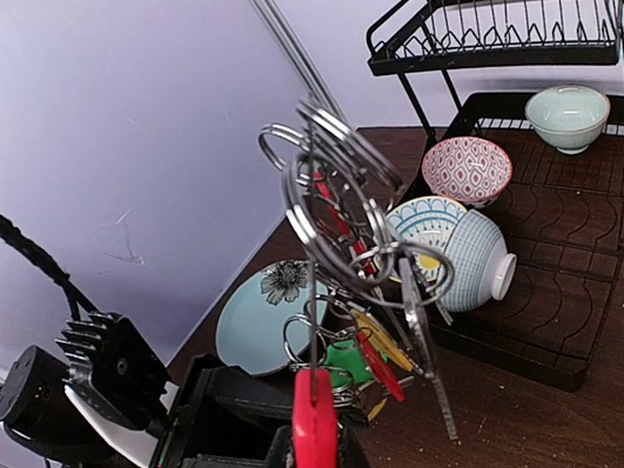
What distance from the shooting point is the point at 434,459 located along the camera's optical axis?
0.336 metres

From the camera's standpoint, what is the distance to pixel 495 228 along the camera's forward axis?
1.235 ft

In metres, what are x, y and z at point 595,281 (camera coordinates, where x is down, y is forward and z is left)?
(0.051, 0.343, -0.296)

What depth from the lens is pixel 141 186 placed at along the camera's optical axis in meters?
0.639

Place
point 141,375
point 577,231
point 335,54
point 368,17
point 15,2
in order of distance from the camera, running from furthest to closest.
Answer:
1. point 335,54
2. point 368,17
3. point 15,2
4. point 577,231
5. point 141,375

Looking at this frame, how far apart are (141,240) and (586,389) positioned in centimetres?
67.7

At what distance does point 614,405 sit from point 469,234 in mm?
222

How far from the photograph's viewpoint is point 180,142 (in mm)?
672

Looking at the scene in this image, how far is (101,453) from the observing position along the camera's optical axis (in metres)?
0.200

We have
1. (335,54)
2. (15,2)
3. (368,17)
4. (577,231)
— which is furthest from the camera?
(335,54)

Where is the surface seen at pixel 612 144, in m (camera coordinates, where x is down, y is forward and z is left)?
(-0.124, 0.439, -0.422)

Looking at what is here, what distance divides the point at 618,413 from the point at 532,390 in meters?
0.092

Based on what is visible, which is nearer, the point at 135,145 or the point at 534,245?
the point at 534,245

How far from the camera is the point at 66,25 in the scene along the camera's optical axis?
49.5 cm

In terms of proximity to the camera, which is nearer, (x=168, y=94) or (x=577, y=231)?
(x=577, y=231)

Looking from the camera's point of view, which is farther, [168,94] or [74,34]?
[168,94]

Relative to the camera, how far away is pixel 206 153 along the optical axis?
27.85 inches

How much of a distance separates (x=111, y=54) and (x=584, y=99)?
72.7 centimetres

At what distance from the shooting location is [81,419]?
7.59 inches

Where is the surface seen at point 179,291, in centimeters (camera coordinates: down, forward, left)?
(10.7, 71.1, 24.7)

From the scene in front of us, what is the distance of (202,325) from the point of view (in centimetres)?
66.8

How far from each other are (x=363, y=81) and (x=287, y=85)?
0.162 meters

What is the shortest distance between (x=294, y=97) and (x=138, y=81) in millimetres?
336
